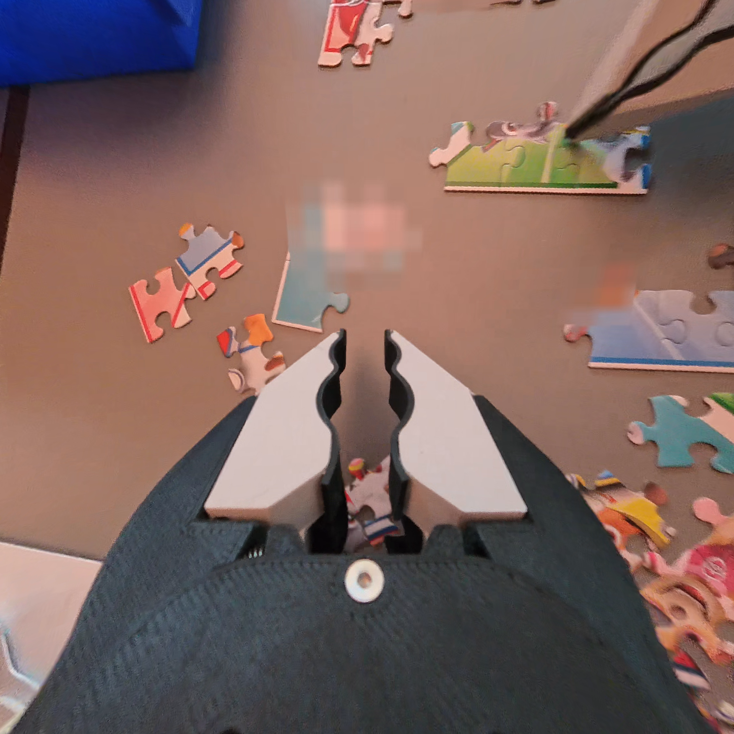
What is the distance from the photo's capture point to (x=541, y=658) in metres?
0.041

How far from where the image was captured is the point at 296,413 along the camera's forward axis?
0.088m

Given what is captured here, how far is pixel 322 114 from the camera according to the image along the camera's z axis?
189 millimetres

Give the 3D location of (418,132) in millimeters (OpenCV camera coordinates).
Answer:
(30, -136, 178)

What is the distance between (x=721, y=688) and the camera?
0.449 ft

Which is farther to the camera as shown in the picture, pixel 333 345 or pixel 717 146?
pixel 717 146

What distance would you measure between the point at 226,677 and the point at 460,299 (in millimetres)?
165

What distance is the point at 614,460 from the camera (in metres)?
0.151

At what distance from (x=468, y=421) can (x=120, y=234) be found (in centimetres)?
25.0

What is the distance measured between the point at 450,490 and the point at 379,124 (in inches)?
8.12

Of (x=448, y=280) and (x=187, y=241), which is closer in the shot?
(x=448, y=280)

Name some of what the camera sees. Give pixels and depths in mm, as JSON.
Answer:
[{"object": "green strip", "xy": [544, 164], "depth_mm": 166}, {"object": "desk", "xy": [119, 159], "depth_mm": 211}]

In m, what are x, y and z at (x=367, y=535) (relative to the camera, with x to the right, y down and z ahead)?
(0.001, 0.091, 0.167)

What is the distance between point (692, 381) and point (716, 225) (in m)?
0.078

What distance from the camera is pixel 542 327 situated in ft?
0.526

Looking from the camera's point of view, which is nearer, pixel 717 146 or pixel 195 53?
pixel 717 146

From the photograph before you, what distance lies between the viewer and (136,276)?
0.203 metres

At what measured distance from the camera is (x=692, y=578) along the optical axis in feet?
0.465
